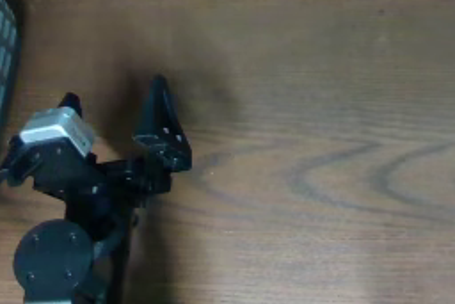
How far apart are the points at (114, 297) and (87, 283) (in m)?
0.07
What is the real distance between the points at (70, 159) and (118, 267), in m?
0.10
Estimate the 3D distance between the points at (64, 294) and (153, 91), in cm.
20.0
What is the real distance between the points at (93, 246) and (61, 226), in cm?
2.8
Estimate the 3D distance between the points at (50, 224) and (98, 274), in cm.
5.2
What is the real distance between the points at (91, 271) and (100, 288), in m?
0.04
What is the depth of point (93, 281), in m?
0.60
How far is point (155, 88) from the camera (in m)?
0.72
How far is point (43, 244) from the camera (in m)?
0.59
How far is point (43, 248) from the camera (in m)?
0.59
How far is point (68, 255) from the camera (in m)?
0.59
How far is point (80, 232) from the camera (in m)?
0.59
